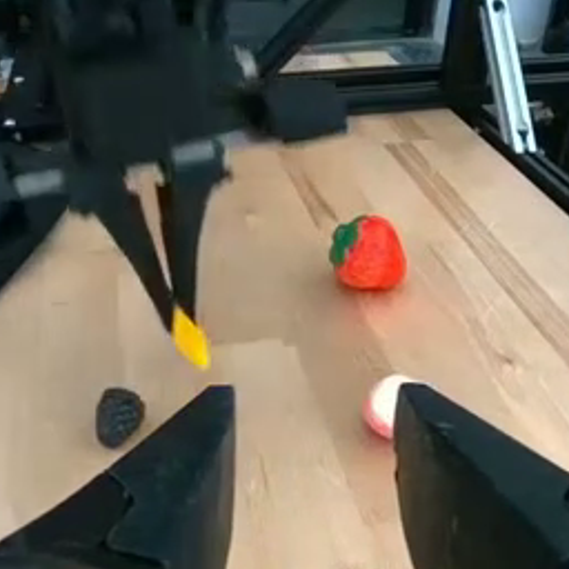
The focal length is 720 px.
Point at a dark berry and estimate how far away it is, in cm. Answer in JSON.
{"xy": [121, 405], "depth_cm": 33.9}
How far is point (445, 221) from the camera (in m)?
0.516
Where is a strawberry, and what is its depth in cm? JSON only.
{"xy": [367, 252], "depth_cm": 42.4}
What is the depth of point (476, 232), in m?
0.505
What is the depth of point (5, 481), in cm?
32.4
